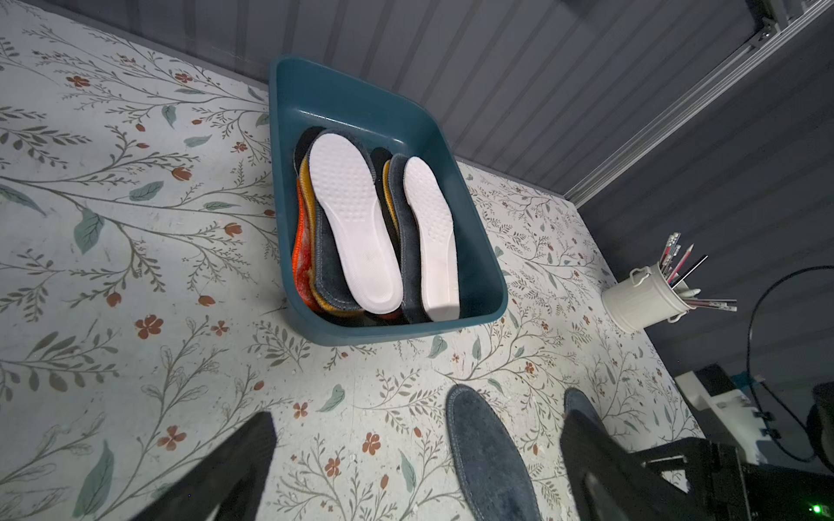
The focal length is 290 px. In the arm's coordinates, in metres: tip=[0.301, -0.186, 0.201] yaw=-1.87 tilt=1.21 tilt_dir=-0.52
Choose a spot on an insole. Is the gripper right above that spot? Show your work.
Insole: pixel (432, 214)
Where the gripper would land: (299, 475)
Offset right in the image ≈ 0.093 m
Offset up in the image ≈ 0.261 m
Image right, in the arm's axes = (cos(yaw), sin(yaw)) = (cos(-1.87), sin(-1.87)) = (-0.295, -0.956)
Image up, in the arm's axes = (-sin(yaw), cos(yaw)) = (0.956, -0.295)
Move = offset right * image right + offset up * image up = 0.093 * (-0.295, -0.956) + 0.261 * (0.956, -0.295) = (0.222, -0.166) m
Goal = tip + move = (0.301, -0.186) + (0.222, -0.166) = (0.523, -0.352) m
Length of the move = sqrt(0.222^2 + (-0.166)^2) = 0.277 m
Lined up (within 0.02 m)? 0.277 >= 0.02, so no
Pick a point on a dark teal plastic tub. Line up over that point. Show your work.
Dark teal plastic tub: pixel (314, 94)
Where the gripper would land: (299, 475)
Offset right in the image ≈ -0.088 m (as if seen from straight overhead; perspective puts the point's pixel right of the landing spot)
Offset up in the image ≈ 0.403 m
Image right, in the arm's axes = (cos(yaw), sin(yaw)) = (cos(-1.87), sin(-1.87)) = (-0.295, -0.956)
Image up, in the arm's axes = (-sin(yaw), cos(yaw)) = (0.956, -0.295)
Move = offset right * image right + offset up * image up = -0.088 * (-0.295, -0.956) + 0.403 * (0.956, -0.295) = (0.411, -0.035) m
Goal = tip + move = (0.301, -0.186) + (0.411, -0.035) = (0.712, -0.221) m
Length of the move = sqrt(0.411^2 + (-0.035)^2) = 0.412 m
Lined up to begin with (within 0.02 m)? 0.412 >= 0.02, so no
